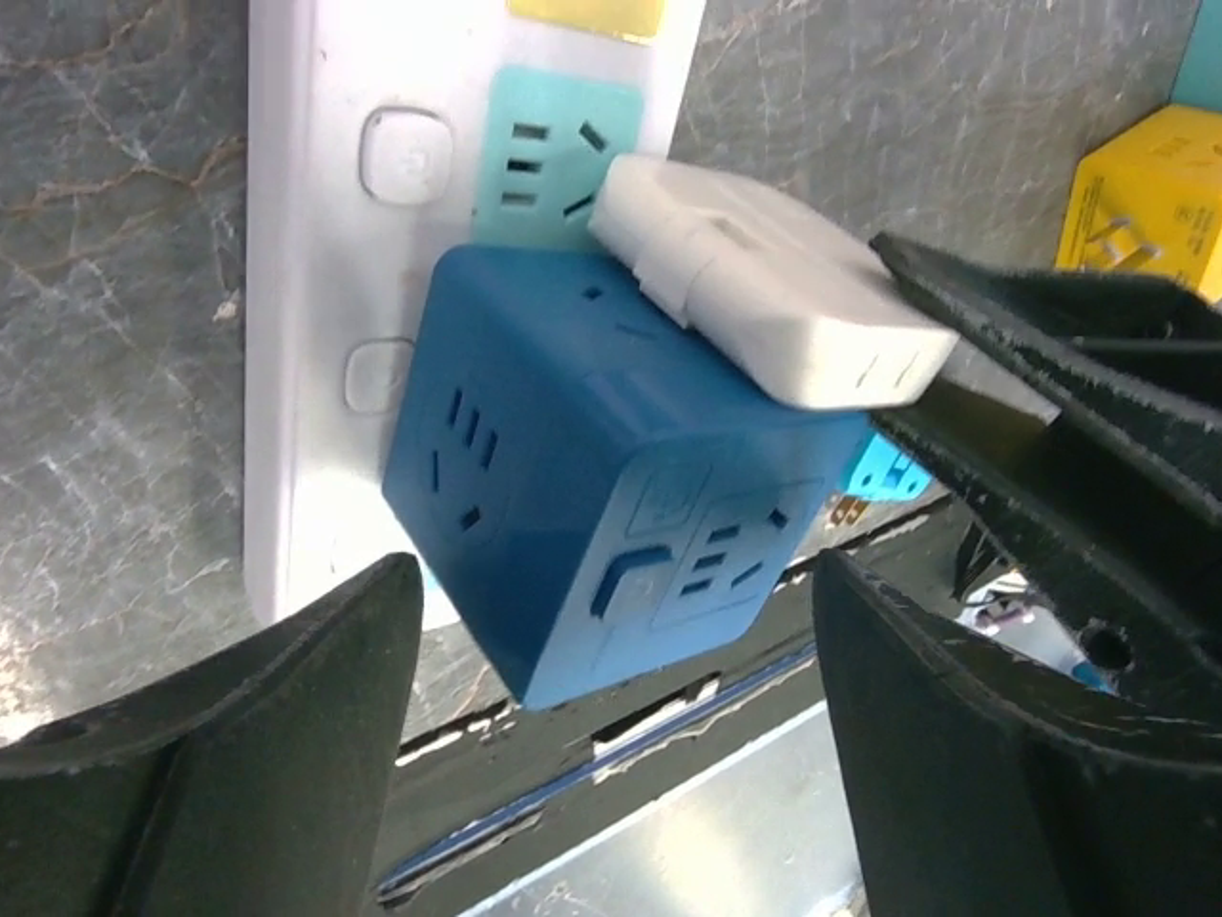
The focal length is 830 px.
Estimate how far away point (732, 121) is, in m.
0.216
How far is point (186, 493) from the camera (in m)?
0.181
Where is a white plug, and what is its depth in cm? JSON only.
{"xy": [755, 272], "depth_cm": 13.7}
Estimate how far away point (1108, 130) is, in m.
0.332
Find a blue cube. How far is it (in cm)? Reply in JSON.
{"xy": [608, 482], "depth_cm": 12.1}
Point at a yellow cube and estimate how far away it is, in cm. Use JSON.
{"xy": [1186, 186], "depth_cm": 30.2}
